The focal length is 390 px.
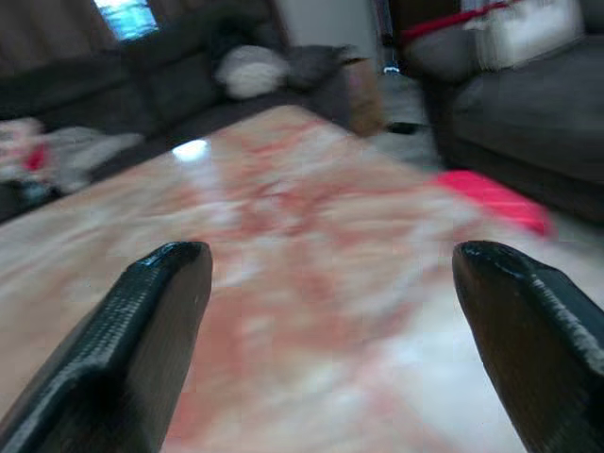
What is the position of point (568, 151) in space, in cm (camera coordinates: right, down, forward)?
(68.8, -19.4, 99.0)

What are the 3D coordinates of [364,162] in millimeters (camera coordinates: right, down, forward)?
(69, -73, 441)

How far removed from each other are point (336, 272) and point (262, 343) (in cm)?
8.0

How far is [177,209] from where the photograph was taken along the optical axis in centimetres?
48.5

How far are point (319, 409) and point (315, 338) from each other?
0.164 feet

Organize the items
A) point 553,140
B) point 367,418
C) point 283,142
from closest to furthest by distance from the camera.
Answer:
point 367,418 → point 283,142 → point 553,140

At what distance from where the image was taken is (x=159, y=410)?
69 millimetres

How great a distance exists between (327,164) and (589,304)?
0.410 m

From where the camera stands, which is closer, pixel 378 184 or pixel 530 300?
pixel 530 300

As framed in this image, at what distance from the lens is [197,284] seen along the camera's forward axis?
0.299 ft

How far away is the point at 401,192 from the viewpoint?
370 millimetres

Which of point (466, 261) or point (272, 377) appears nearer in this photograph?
point (466, 261)

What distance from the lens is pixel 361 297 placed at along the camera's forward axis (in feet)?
0.903

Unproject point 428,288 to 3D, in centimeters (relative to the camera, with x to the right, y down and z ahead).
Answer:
(8.6, 4.3, 26.5)

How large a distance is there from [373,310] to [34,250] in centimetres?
49.0

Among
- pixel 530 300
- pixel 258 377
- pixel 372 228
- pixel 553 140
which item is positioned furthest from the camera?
pixel 553 140

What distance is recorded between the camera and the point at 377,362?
0.230 meters

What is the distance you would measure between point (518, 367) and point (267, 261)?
0.911 ft

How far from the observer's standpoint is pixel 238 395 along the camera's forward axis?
0.239m

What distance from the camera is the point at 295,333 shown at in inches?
10.46

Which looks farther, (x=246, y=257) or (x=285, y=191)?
(x=285, y=191)

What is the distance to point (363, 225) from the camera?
345 mm

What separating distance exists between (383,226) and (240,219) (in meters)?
0.162
